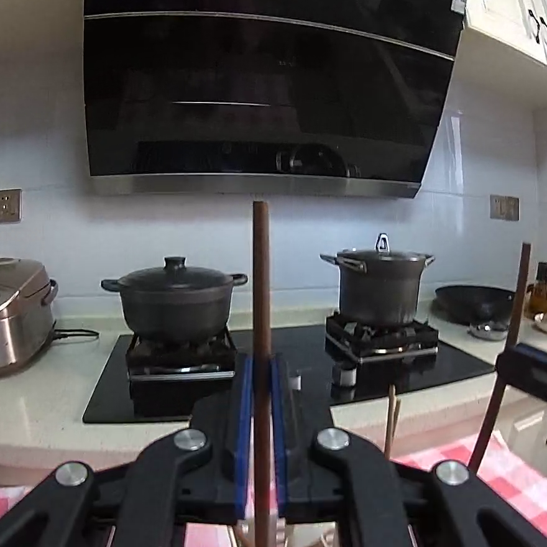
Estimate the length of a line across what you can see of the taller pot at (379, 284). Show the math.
Physical size ≈ 16.0 cm
Opposite edges: (372, 325), (378, 251)
Size in pixels = √((378 − 372)² + (325 − 251)²) = 74 px
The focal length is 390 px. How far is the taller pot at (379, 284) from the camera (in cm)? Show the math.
Depth = focal length × physical size / size in pixels = 390 × 16.0 / 74 = 84.3 cm
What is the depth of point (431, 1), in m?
0.704
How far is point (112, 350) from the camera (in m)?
0.832
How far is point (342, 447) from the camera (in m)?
0.071
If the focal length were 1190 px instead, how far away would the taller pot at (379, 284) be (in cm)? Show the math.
Depth = focal length × physical size / size in pixels = 1190 × 16.0 / 74 = 257.3 cm
